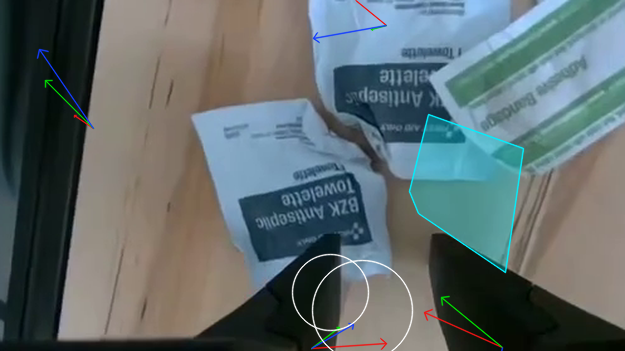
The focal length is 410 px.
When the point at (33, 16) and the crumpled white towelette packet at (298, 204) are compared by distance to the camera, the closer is the crumpled white towelette packet at (298, 204).
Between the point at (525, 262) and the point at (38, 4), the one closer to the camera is the point at (525, 262).
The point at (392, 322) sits 113 millimeters from the camera.
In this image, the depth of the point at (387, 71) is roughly 101 millimeters.
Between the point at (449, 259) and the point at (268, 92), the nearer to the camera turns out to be the point at (449, 259).
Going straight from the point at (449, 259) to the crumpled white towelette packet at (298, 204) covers 44 millimeters.
